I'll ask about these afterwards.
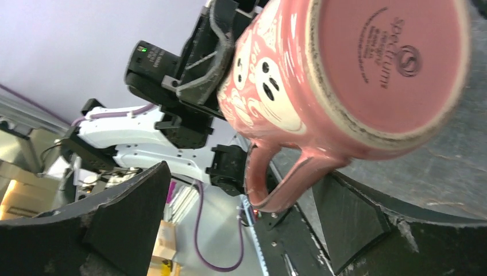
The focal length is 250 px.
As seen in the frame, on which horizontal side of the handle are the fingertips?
left
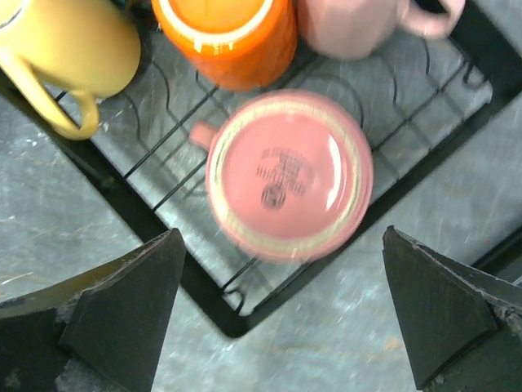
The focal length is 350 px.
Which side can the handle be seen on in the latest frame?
left
